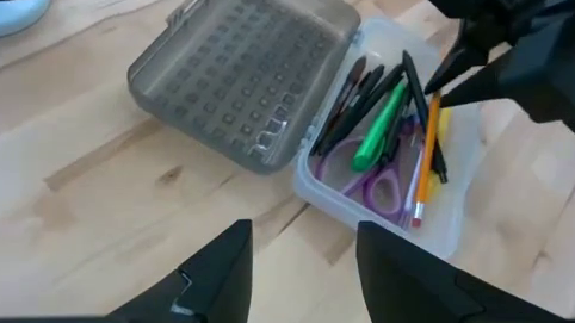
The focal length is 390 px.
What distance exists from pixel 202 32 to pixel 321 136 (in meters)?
0.14

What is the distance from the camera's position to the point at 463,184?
0.38 metres

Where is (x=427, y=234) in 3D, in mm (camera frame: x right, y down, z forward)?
(120, 63, 335)

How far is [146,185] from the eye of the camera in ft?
0.88

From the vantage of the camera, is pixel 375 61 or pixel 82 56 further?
pixel 375 61

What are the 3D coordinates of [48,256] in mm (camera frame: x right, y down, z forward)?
(-146, 58, 226)

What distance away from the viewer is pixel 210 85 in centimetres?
32.5

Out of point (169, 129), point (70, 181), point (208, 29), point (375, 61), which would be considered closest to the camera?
point (70, 181)

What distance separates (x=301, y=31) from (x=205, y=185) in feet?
0.67

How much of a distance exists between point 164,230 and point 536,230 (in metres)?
0.35

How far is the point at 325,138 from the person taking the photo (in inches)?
13.25

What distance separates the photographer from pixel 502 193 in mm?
393

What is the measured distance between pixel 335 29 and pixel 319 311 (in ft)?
0.96

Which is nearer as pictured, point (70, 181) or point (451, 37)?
point (70, 181)

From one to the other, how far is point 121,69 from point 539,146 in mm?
453

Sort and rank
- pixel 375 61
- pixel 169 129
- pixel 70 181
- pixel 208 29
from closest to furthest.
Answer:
1. pixel 70 181
2. pixel 169 129
3. pixel 208 29
4. pixel 375 61

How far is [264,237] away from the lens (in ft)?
0.92

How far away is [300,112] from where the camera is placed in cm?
34.6

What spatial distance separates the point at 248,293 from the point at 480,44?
0.28 m

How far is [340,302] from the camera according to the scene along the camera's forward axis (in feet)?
0.91

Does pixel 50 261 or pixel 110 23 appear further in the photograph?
pixel 110 23

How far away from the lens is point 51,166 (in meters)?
0.25

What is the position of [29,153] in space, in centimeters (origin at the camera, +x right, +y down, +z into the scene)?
(-17.4, -0.6, 25.0)
